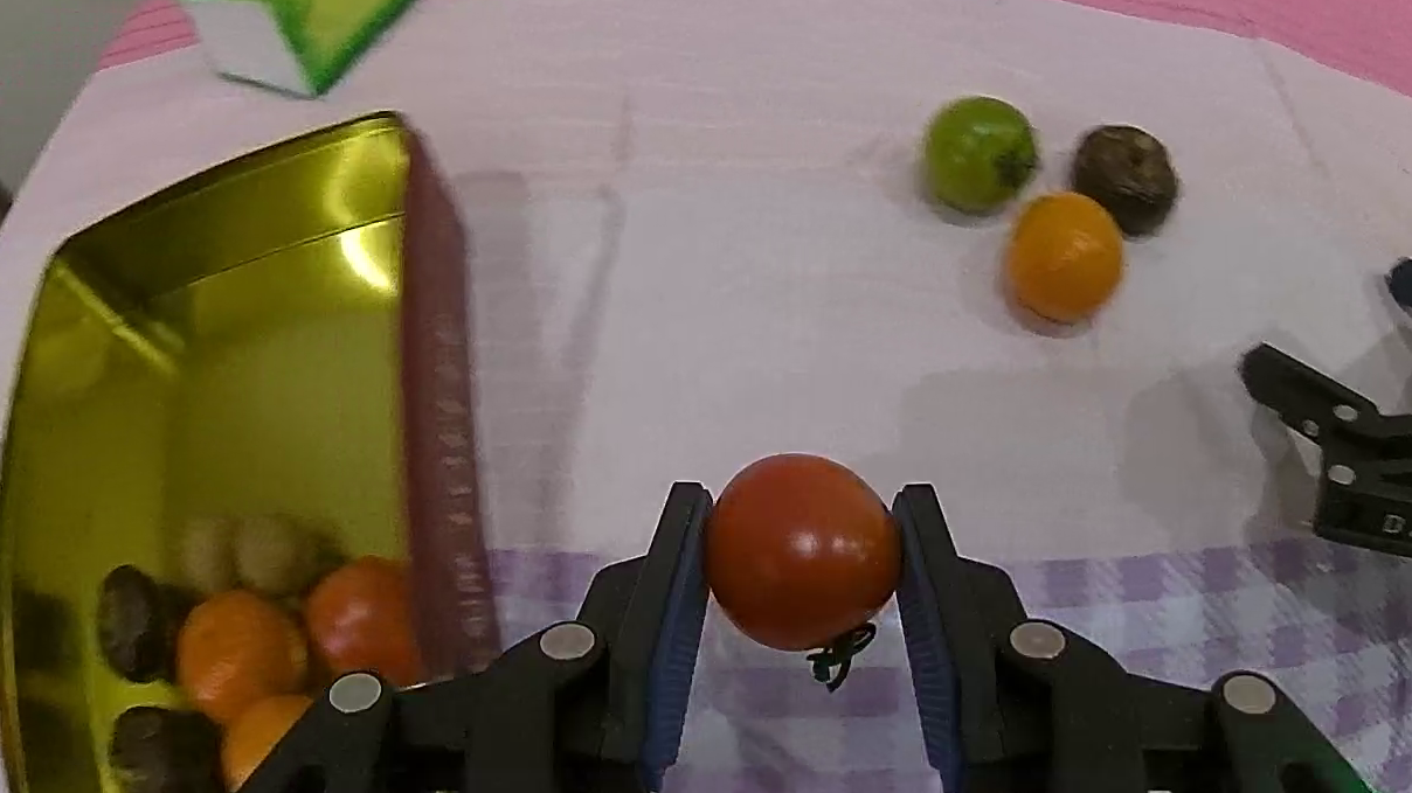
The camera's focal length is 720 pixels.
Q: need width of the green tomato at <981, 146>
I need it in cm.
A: 3.6 centimeters
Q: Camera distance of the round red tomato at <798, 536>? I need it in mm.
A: 102 millimeters
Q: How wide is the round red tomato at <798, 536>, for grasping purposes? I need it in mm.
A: 30 millimeters
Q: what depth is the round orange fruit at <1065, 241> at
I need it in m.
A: 0.192 meters
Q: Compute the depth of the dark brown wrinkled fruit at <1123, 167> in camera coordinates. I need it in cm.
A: 21.9 centimeters
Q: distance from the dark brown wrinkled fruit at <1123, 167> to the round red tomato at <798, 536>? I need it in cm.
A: 17.8 centimeters
